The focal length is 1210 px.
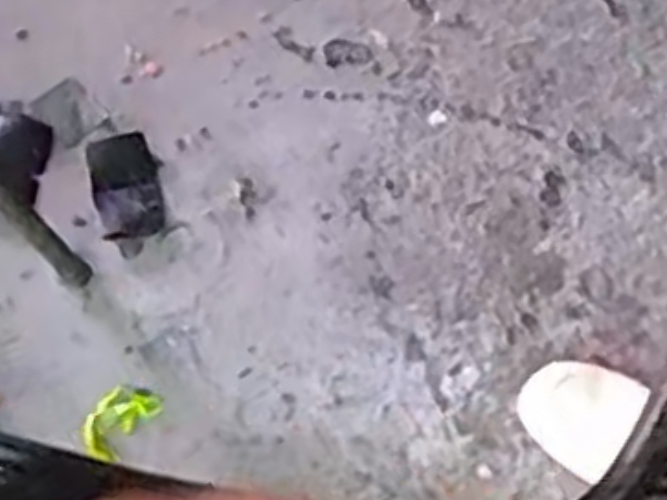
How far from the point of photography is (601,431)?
117.2 centimetres

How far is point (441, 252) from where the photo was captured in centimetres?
127.7

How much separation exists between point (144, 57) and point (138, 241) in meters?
0.23

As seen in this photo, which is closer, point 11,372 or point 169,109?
point 11,372

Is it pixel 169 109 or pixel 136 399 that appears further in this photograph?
pixel 169 109

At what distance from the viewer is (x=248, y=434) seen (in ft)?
3.88

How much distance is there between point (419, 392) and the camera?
121.3cm

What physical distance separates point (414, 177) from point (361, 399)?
254 millimetres

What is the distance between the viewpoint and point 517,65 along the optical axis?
137.7cm

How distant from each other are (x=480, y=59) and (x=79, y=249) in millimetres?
496

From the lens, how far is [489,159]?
4.331 ft

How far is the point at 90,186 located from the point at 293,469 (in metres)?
0.37

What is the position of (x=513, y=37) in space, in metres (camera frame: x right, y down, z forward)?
(0.204, -0.242, 1.390)

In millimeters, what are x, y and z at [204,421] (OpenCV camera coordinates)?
(-126, 168, 1183)

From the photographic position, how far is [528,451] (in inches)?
47.26

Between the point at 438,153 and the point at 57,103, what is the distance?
417 mm

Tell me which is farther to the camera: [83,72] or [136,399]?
[83,72]

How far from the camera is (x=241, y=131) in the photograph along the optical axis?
1.32 m

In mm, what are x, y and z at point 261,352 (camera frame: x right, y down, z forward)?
(-72, 102, 1218)

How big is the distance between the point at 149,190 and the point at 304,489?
1.163 feet

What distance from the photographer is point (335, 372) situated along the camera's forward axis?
3.984 ft
